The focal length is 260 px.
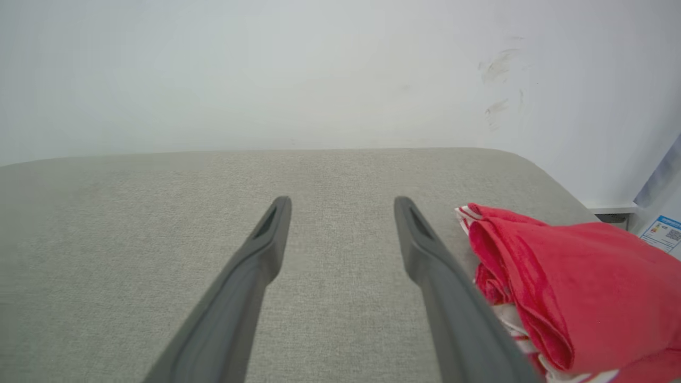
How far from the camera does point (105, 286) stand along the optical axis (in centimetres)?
23.5

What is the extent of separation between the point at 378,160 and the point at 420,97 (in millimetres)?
242

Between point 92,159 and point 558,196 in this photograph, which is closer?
point 558,196

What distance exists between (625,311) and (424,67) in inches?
19.71

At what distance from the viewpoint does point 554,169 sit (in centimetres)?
65.6

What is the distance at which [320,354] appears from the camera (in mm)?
191

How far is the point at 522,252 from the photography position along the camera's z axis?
0.207m

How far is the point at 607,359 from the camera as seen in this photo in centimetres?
15.2

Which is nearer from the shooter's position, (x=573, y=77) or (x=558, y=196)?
(x=558, y=196)

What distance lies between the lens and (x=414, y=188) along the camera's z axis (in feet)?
1.154

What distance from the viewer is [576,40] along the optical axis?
0.496 metres

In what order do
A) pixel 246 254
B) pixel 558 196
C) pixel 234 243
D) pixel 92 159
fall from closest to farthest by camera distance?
pixel 246 254 → pixel 234 243 → pixel 558 196 → pixel 92 159

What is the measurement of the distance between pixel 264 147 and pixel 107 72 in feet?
1.247

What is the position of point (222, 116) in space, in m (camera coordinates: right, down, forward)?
(-0.277, -0.168, 0.610)

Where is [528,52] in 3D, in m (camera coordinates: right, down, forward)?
(0.382, -0.274, 0.515)

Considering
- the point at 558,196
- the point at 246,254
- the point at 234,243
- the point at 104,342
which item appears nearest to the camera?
the point at 246,254

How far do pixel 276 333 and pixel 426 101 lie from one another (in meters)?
0.540

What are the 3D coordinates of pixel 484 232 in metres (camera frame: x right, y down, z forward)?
(0.129, 0.040, 0.231)

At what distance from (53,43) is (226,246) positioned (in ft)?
2.254

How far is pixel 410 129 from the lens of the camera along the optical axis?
61.2 centimetres

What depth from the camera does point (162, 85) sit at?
0.576 m

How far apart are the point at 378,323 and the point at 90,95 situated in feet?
2.640
